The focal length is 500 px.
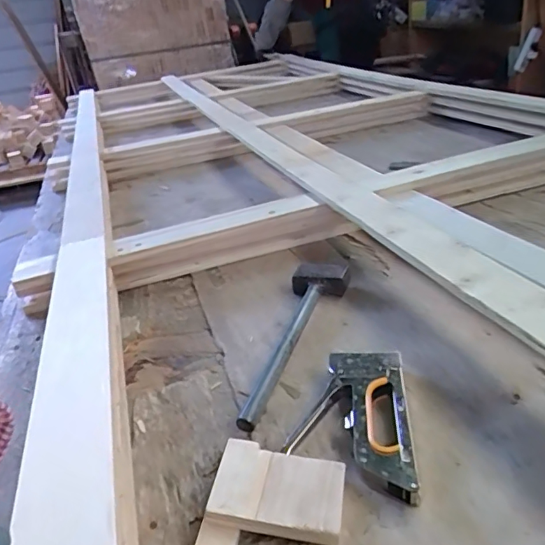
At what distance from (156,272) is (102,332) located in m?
0.304

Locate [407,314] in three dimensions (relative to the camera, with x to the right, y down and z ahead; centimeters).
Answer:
(18.2, 5.7, 67.2)

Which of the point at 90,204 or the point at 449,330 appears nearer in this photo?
the point at 449,330

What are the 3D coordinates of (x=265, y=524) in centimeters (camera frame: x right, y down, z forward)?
(-0.6, 20.3, 39.9)

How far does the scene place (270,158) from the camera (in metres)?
1.161

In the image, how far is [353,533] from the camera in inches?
15.90

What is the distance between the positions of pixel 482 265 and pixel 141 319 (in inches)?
18.72

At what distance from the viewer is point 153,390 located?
1.930 feet

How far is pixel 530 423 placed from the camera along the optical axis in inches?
19.18

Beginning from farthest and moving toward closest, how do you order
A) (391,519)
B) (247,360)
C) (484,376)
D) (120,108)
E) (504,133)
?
(120,108)
(504,133)
(247,360)
(484,376)
(391,519)

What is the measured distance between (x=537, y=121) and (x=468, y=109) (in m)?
0.242

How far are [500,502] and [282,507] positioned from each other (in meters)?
0.181

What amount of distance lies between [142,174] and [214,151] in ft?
0.831

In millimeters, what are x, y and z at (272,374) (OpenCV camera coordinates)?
(0, 115, 557)

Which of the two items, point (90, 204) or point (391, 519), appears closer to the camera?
point (391, 519)

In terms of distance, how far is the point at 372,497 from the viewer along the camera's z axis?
0.429 m

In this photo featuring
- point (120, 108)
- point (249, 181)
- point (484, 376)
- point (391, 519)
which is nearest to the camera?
point (391, 519)

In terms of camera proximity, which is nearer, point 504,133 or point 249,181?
point 249,181

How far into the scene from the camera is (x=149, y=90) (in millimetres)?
2556

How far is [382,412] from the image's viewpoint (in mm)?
518

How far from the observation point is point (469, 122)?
1.645 meters

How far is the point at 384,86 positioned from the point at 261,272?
4.999 feet

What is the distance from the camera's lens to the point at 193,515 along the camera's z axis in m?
0.438
